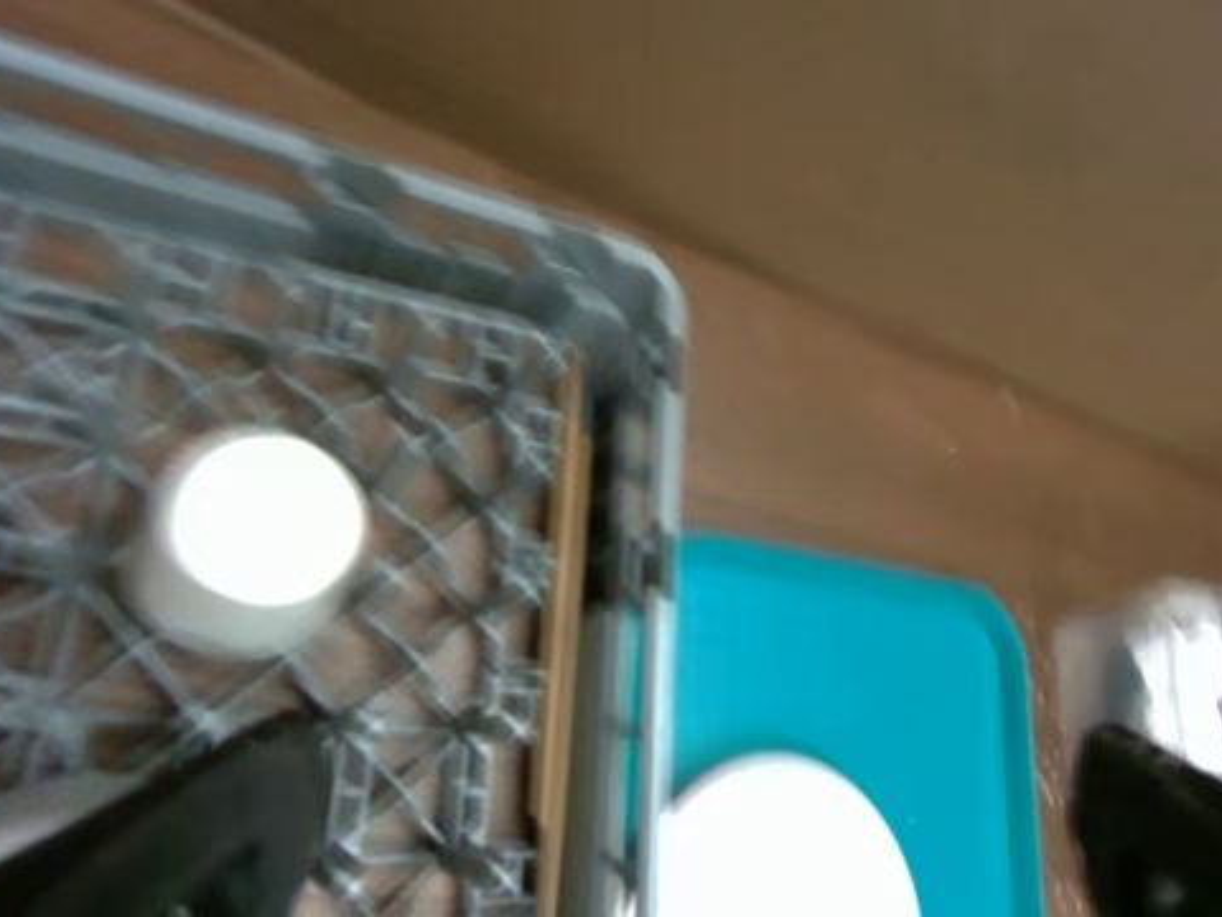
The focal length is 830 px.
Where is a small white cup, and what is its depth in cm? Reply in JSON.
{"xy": [250, 548], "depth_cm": 26.2}
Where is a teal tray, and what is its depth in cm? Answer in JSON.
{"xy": [849, 661], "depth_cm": 51.1}
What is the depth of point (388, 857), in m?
0.346
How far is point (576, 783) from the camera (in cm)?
37.0
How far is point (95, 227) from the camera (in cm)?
35.8
